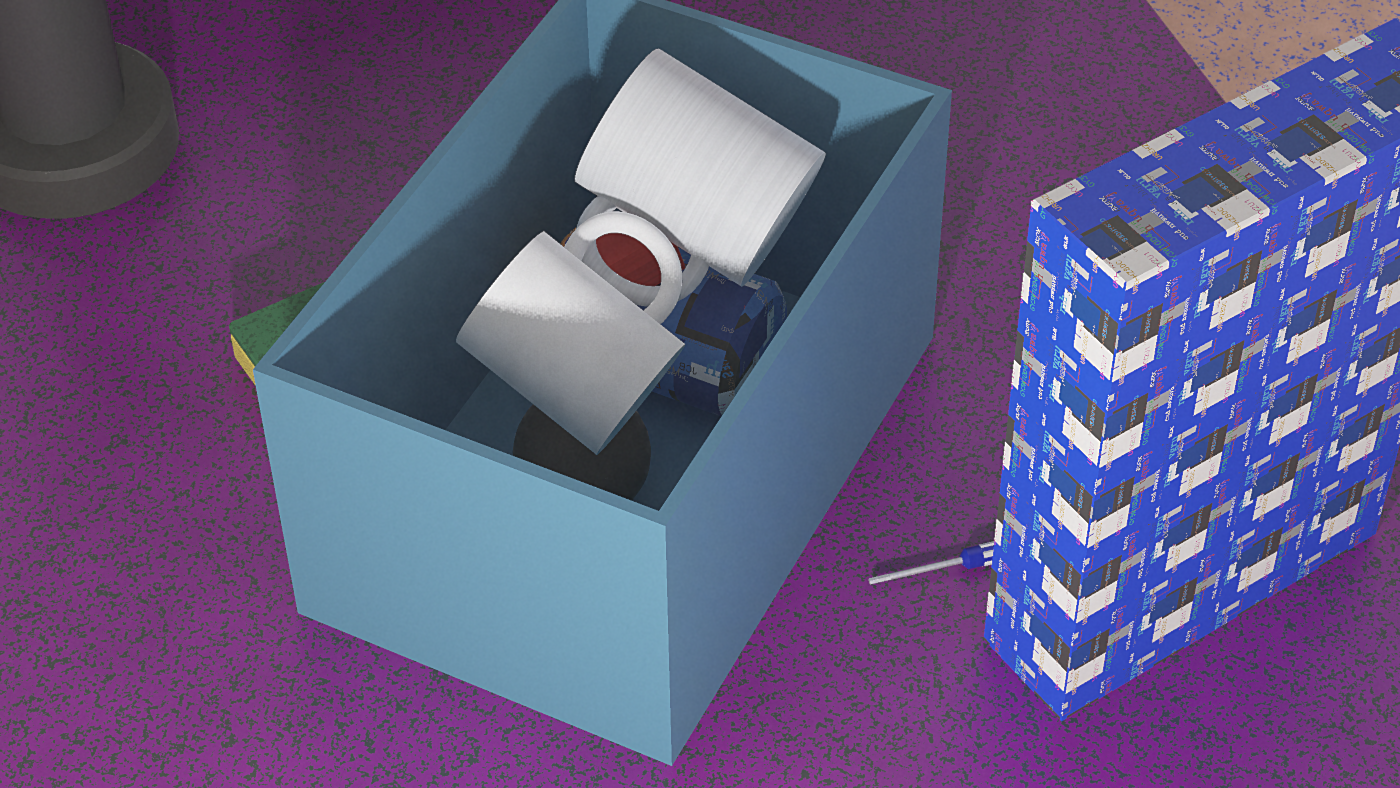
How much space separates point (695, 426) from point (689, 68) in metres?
0.188

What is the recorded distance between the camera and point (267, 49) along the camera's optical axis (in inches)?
63.16

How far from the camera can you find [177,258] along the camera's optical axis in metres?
1.489

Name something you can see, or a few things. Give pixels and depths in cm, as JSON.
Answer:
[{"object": "mug", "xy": [694, 173], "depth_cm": 129.1}]

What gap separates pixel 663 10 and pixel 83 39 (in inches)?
12.65

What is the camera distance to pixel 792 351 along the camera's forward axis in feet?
4.007

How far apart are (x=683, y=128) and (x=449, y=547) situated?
22.8 cm

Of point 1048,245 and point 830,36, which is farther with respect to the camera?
point 830,36

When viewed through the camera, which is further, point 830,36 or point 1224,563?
point 830,36

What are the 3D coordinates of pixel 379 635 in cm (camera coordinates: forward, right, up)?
(130.4, -15.0, -11.3)

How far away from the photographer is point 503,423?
1.402 m

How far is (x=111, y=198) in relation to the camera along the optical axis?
1.505 meters

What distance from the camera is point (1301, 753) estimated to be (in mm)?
1265

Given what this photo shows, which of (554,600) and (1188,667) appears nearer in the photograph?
(554,600)

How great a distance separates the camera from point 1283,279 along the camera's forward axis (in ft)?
3.733

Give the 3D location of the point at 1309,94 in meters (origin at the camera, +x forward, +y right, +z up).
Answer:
(1.141, 0.250, 0.123)

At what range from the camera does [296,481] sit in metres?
1.245

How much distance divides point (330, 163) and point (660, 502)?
311 mm
